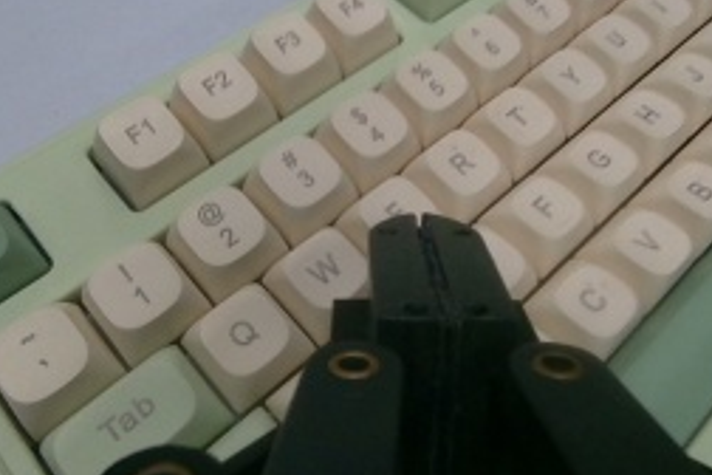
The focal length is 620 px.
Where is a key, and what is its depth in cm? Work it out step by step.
Pixel: (461, 159)
Edge pixels: (432, 144), (488, 204)
Size in the image = sqrt((488 - 432)^2 + (204 - 144)^2) = 82 px
Physical size: about 1.7 cm
Distance = focal length * physical size / size in the image = 620 * 1.7 / 82 = 12.9 cm
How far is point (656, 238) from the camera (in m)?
0.122
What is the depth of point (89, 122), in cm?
13.5
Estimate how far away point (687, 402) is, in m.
0.108
